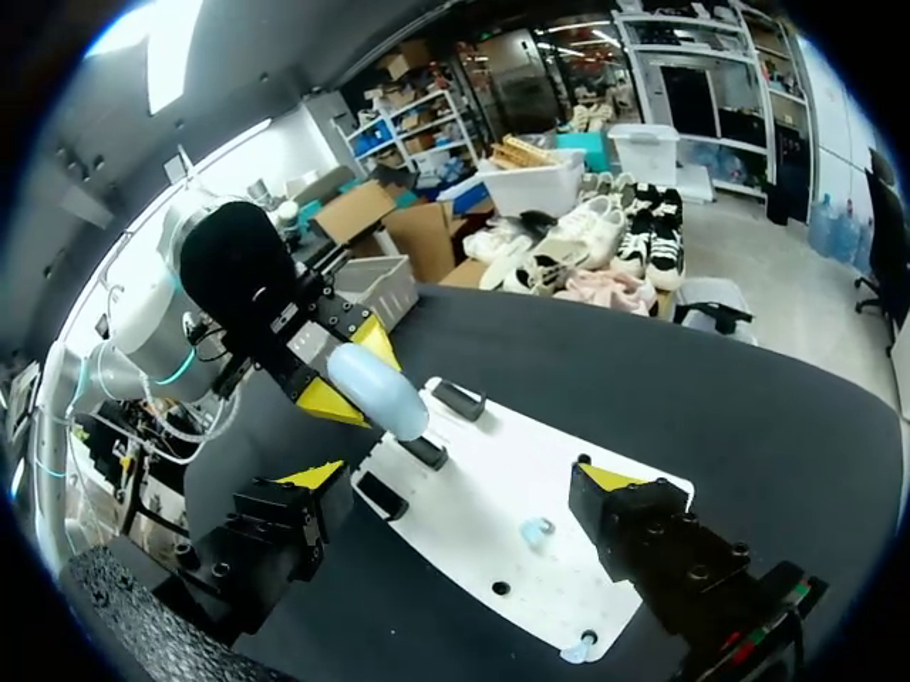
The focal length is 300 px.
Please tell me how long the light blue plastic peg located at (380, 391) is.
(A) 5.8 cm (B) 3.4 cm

A

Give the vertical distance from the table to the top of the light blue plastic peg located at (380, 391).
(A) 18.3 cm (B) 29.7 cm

A

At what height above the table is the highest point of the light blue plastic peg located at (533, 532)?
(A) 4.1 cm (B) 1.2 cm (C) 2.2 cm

A

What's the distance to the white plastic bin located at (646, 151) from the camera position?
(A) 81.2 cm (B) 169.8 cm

A

